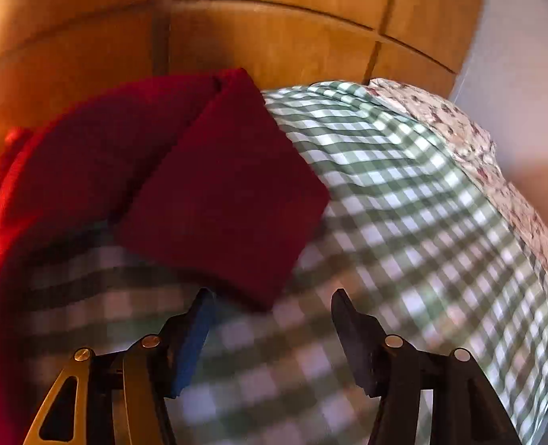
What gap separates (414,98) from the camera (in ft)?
1.25

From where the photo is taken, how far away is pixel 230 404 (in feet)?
0.28

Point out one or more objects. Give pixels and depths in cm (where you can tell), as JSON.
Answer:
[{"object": "checked cover", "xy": [412, 214], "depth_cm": 19.9}, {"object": "pale wall", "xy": [533, 67]}, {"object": "floral sheet", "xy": [473, 138], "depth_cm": 36.1}]

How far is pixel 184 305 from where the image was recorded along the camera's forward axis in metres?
0.12

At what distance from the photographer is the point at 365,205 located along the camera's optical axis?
19.0 cm

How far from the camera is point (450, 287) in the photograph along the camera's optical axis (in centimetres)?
15.0

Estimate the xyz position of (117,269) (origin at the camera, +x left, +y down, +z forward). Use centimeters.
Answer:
(8.9, 2.6, 11.9)

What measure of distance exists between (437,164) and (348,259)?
0.715ft

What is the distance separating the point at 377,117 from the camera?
0.31 m

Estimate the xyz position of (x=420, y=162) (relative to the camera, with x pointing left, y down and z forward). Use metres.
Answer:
(-0.187, -0.079, 0.271)

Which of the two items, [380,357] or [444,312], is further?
[444,312]

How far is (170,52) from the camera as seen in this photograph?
0.871 feet

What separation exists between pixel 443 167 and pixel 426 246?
151 millimetres

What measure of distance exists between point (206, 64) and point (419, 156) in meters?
0.33

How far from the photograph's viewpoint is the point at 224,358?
0.10 m

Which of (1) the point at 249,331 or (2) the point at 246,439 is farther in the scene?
(1) the point at 249,331

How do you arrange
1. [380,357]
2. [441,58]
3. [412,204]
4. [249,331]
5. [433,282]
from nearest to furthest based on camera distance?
[380,357]
[249,331]
[433,282]
[412,204]
[441,58]

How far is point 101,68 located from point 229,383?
0.38 m
